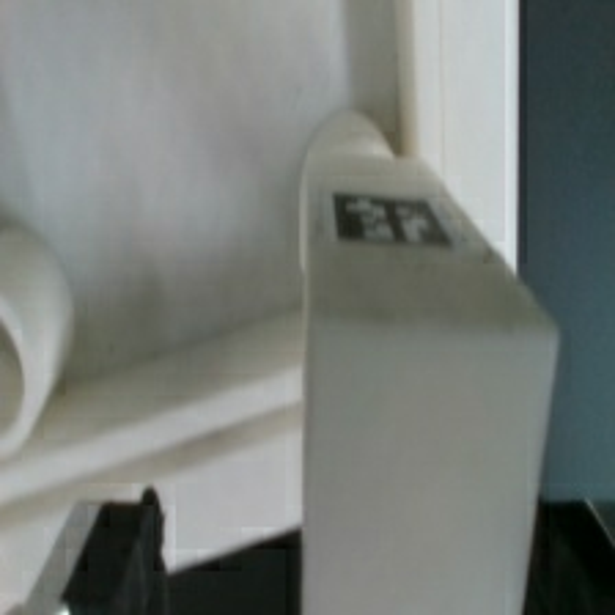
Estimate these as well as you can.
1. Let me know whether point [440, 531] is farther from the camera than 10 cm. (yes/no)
no
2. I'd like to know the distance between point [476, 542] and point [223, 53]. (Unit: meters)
About 0.113 m.
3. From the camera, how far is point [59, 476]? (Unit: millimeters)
Around 142 mm.
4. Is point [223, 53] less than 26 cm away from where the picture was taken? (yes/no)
yes
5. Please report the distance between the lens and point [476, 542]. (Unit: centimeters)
Close to 6.6 cm.
